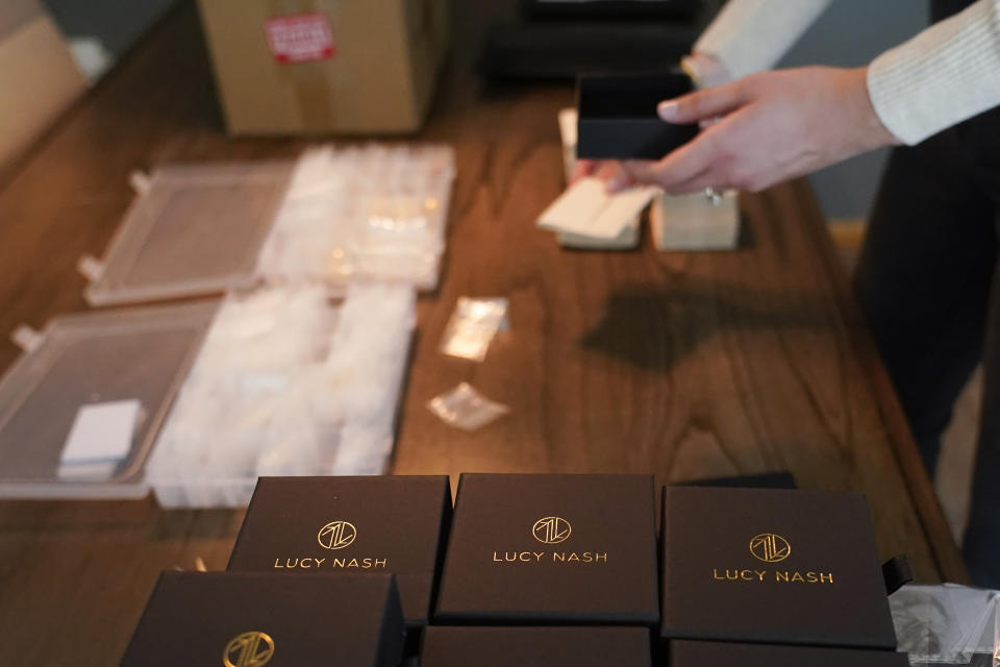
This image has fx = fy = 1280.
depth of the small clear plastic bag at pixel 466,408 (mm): 728
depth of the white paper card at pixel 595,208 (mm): 821
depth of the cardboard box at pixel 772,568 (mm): 526
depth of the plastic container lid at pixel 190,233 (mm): 881
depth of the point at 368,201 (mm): 875
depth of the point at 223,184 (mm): 934
